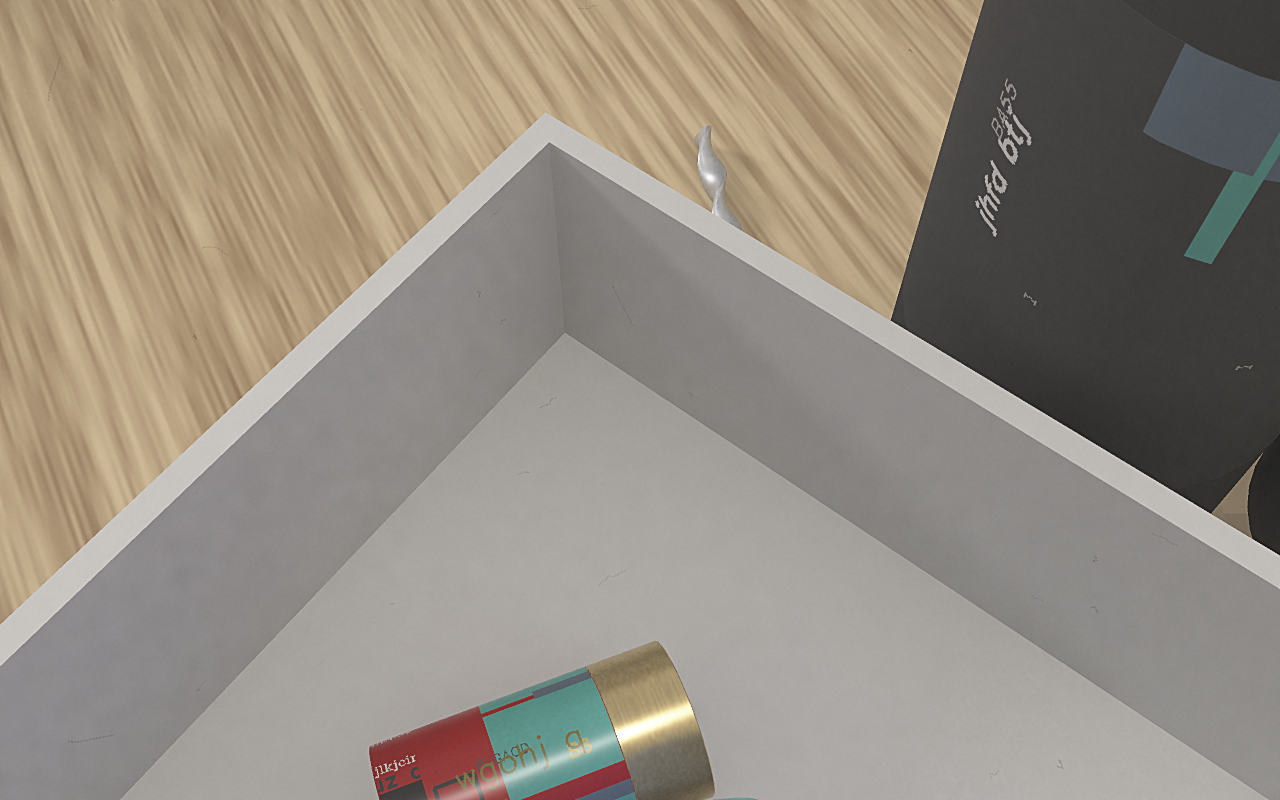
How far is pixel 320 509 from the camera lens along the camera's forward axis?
0.286m

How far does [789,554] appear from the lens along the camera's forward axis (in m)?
0.312

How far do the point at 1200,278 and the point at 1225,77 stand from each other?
0.042 metres

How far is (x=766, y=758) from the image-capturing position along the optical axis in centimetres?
28.9

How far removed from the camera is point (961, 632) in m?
0.303

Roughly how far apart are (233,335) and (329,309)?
25 mm

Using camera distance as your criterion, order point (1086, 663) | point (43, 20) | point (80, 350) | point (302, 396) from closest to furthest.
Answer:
point (302, 396), point (1086, 663), point (80, 350), point (43, 20)

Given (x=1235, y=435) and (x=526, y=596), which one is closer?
(x=1235, y=435)

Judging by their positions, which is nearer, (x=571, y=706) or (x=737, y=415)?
(x=571, y=706)

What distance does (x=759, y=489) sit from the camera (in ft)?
1.051

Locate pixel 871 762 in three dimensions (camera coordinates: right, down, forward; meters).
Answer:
(0.049, 0.077, 0.288)

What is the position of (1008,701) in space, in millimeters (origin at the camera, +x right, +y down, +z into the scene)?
(80, 65, 295)

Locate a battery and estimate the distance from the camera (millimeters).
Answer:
[560, 741], 257 millimeters

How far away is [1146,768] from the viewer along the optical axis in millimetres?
288

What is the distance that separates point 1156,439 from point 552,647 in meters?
0.133

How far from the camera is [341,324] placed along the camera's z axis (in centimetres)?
25.7

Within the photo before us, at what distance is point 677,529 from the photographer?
1.034ft

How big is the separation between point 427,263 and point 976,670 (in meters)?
0.147
